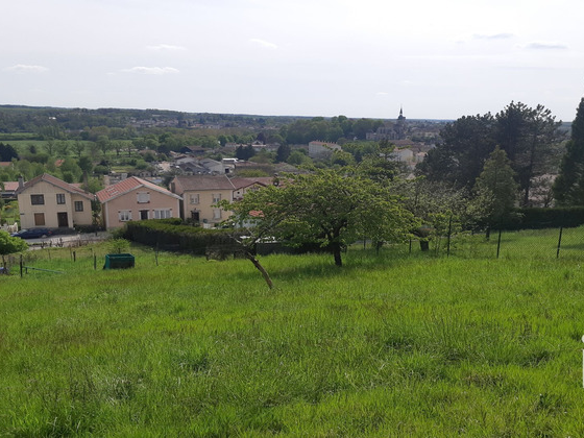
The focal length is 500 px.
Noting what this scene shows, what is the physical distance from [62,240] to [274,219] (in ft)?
113

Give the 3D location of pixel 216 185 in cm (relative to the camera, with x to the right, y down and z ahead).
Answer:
(-821, -371, 5597)

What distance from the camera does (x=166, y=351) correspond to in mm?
6950

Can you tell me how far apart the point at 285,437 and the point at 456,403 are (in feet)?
5.56

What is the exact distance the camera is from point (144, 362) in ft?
21.7

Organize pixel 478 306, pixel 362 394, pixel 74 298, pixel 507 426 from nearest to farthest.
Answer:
pixel 507 426 → pixel 362 394 → pixel 478 306 → pixel 74 298

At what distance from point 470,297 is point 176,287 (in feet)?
27.2

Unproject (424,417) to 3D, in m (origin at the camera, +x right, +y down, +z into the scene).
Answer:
(1.23, 1.83, 4.57)

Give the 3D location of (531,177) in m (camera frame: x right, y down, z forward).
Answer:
(21.42, -3.69, 43.71)

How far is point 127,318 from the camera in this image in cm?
1027

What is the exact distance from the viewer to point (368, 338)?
702 cm

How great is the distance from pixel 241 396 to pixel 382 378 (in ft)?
5.18

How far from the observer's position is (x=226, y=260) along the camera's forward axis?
76.6 ft

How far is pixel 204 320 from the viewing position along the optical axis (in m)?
9.18

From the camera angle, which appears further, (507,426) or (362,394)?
(362,394)

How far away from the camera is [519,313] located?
7787 mm

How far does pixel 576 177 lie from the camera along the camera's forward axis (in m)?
35.1

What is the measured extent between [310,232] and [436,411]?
10721 mm

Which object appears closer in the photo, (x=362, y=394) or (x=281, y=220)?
(x=362, y=394)

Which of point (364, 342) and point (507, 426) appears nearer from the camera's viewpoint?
point (507, 426)

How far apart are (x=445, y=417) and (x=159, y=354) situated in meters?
3.94

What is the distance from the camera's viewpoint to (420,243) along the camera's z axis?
20693 millimetres

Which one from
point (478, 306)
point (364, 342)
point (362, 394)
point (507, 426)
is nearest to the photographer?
point (507, 426)
